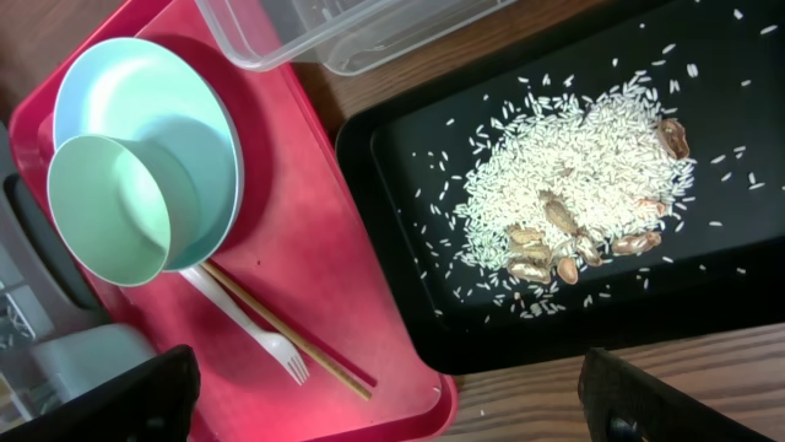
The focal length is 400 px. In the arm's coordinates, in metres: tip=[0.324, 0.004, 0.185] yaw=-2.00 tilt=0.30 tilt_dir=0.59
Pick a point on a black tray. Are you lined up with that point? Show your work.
Black tray: pixel (696, 302)
Where the gripper would land: (461, 198)
Gap right in the image ≈ 0.148 m
Gap up in the image ≈ -0.056 m
Image right, in the arm's axes = (cos(yaw), sin(yaw)) = (cos(-2.00), sin(-2.00)) = (-0.416, -0.909)
Image up, in the arm's axes = (-sin(yaw), cos(yaw)) = (0.909, -0.416)
Move = gap right * image right + gap up * image up = 0.148 * (-0.416, -0.909) + (-0.056) * (0.909, -0.416) = (-0.112, -0.111) m
New position = tip + move = (0.324, 0.004) + (-0.112, -0.111) = (0.212, -0.107) m
Length of the move = sqrt((-0.112)^2 + (-0.111)^2) = 0.158 m
Lined up (within 0.02 m)? 0.158 >= 0.02, so no
